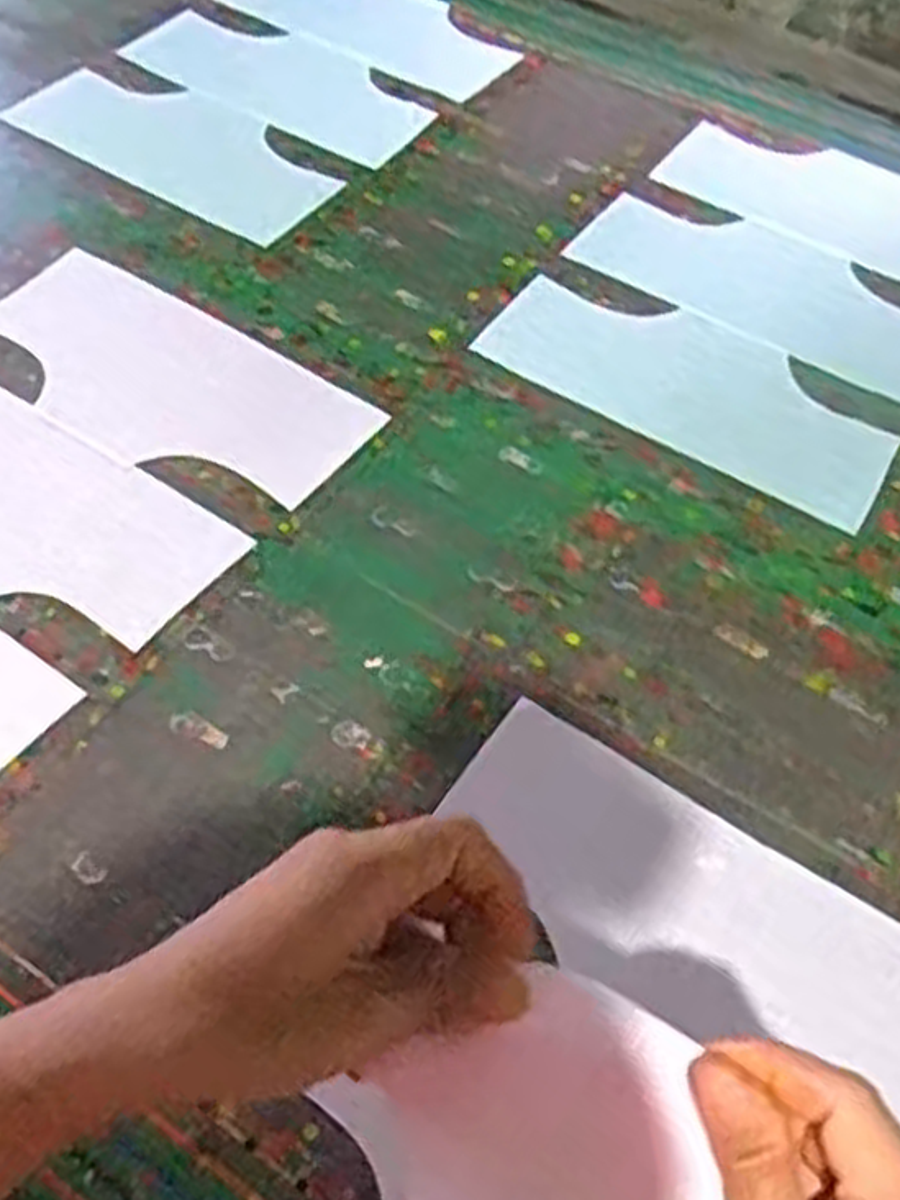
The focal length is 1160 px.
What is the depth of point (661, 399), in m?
0.871
